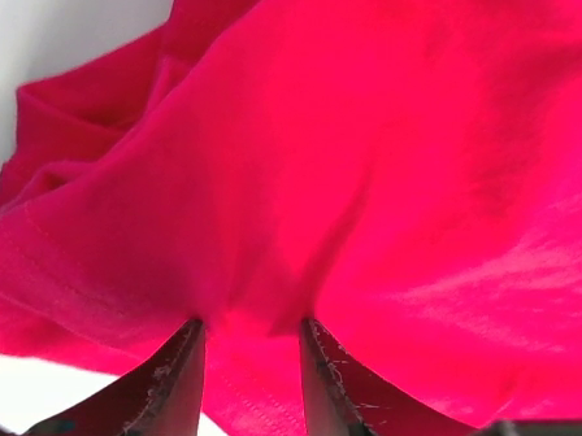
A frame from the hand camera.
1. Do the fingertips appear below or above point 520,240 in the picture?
below
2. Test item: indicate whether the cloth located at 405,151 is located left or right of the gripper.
right
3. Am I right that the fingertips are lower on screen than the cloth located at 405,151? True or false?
true
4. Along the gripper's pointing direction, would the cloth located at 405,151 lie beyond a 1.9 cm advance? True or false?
true
